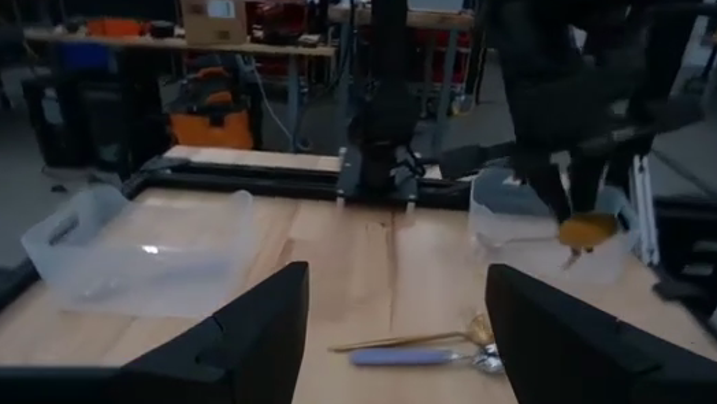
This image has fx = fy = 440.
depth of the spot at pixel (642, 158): 0.6 meters.
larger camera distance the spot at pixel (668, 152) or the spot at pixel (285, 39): The spot at pixel (668, 152).
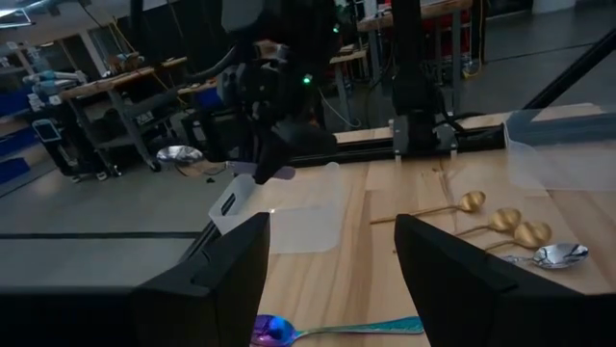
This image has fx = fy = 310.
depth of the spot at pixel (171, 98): 3.8 meters.
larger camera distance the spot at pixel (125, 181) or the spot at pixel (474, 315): The spot at pixel (125, 181).
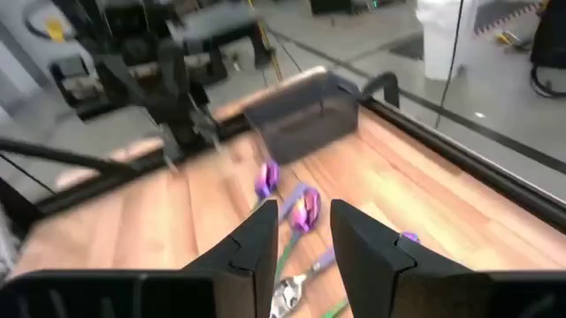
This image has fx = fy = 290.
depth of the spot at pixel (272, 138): 0.5 meters.
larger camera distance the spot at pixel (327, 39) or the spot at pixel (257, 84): The spot at pixel (327, 39).
